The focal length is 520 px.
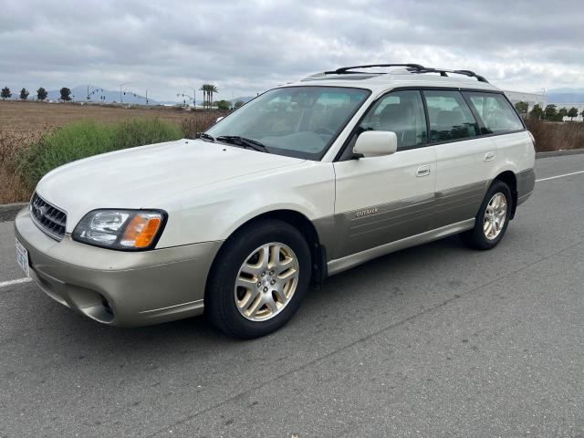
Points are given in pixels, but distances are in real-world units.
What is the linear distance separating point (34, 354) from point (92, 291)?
2.18ft

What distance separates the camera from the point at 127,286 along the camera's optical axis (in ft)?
8.97

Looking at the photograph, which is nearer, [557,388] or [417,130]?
[557,388]

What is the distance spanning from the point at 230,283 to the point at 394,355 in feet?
3.58

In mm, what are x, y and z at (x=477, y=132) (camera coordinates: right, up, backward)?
(1781, 827, -4984)

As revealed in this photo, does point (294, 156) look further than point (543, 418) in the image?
Yes

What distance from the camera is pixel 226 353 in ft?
10.4

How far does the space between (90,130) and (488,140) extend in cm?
643

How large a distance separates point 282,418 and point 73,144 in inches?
267

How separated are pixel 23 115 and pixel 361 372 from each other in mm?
46486

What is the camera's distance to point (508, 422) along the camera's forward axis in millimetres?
2555

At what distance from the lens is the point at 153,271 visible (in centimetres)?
279

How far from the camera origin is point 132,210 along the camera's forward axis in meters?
2.79

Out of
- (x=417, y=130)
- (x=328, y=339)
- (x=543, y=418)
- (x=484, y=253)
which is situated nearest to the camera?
(x=543, y=418)

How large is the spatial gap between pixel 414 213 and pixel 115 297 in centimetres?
249

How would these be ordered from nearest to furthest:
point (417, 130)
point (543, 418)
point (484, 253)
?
point (543, 418) → point (417, 130) → point (484, 253)

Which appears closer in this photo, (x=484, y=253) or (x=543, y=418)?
(x=543, y=418)

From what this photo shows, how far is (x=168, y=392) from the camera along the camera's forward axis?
2742 millimetres

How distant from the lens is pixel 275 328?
3416 mm

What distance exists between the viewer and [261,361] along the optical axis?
3074 millimetres

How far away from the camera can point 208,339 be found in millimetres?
3328

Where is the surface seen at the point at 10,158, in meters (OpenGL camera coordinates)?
(-4.24, 0.91, -7.82)

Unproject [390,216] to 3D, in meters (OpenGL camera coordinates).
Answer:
(0.76, 0.02, -4.01)
